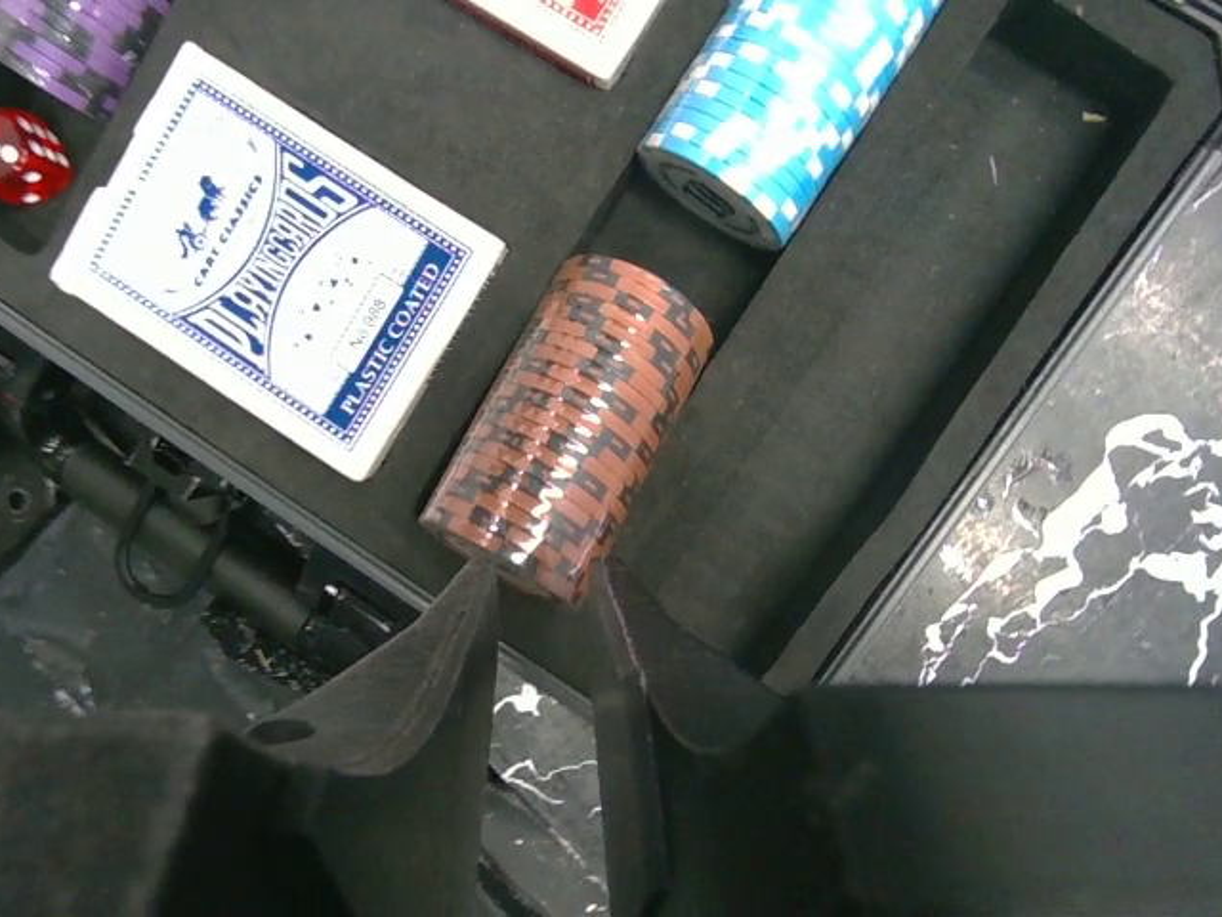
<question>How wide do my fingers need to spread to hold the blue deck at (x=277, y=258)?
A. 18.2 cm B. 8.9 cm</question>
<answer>B.</answer>
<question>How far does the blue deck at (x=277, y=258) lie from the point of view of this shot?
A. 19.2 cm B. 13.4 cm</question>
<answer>A.</answer>
